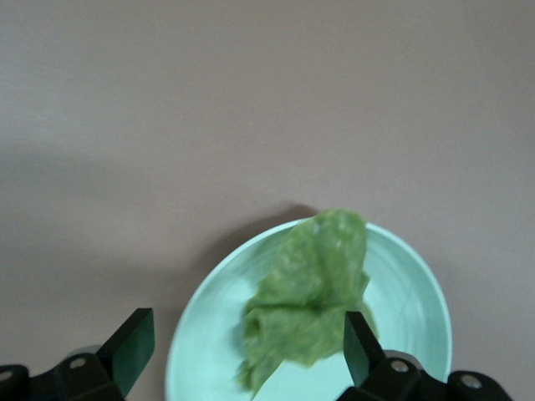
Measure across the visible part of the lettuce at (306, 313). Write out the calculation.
Real size ~ 7.4 cm
Edge pixels: (275, 252), (329, 357)
Size in the image = sqrt((329 - 275)**2 + (357 - 252)**2) = 118 px
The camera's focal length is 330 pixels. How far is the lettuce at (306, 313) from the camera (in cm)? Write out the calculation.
Depth = focal length * real size / size in the image = 330 * 7.4 / 118 = 20.7 cm
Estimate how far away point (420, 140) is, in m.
0.246
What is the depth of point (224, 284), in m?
0.207
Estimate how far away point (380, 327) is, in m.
0.222
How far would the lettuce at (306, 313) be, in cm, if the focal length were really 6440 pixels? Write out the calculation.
Depth = focal length * real size / size in the image = 6440 * 7.4 / 118 = 403.9 cm
